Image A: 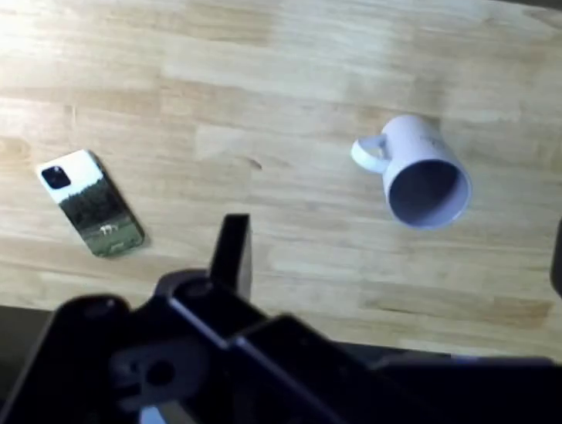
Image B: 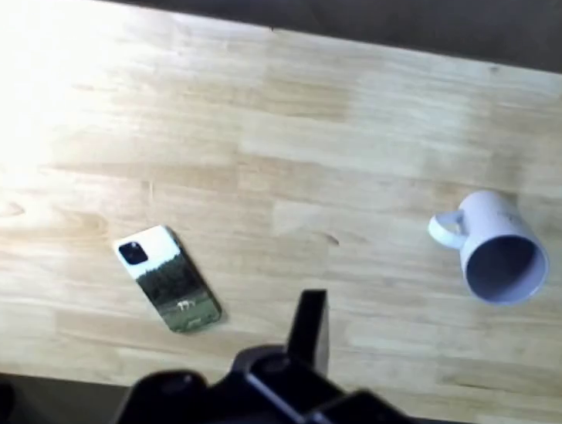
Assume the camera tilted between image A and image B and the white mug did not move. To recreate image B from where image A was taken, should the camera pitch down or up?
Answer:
Up
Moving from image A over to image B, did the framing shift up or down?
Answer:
Up
